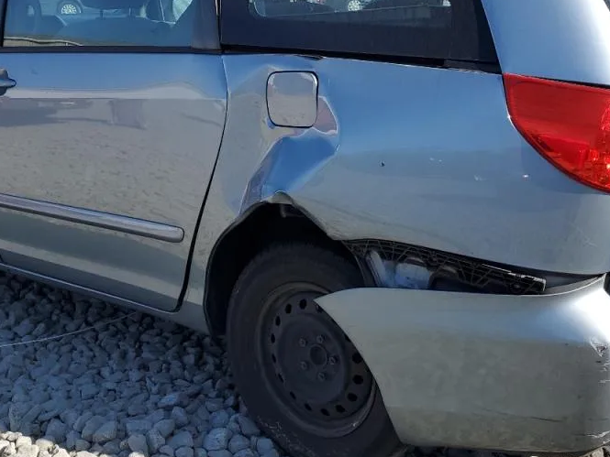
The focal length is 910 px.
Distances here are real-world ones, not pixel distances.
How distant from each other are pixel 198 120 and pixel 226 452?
1048mm

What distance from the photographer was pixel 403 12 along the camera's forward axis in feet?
7.82

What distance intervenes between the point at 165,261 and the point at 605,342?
146cm

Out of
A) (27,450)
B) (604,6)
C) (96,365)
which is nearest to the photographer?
(604,6)

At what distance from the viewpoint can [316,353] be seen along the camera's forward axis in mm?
2714

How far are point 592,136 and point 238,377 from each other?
1.38 meters

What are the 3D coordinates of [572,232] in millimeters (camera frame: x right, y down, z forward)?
(628, 7, 2133)

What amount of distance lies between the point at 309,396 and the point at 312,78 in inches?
37.9

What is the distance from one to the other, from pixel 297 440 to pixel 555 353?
94cm

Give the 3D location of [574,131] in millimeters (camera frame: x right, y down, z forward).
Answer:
(626, -226, 2096)

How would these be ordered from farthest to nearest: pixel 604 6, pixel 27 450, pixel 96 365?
pixel 96 365
pixel 27 450
pixel 604 6

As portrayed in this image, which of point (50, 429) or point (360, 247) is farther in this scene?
point (50, 429)

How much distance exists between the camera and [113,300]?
10.9 feet

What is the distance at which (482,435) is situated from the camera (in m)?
2.41

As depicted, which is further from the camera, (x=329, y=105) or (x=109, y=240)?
(x=109, y=240)

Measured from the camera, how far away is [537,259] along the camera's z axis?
7.14ft

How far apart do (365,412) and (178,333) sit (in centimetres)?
136

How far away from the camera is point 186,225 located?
290cm

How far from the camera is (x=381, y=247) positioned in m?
2.41

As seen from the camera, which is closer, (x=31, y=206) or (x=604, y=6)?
(x=604, y=6)

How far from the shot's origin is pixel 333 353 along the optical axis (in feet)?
8.76

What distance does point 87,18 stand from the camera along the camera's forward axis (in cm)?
319

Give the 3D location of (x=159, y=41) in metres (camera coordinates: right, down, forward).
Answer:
(-0.48, -0.62, 2.94)
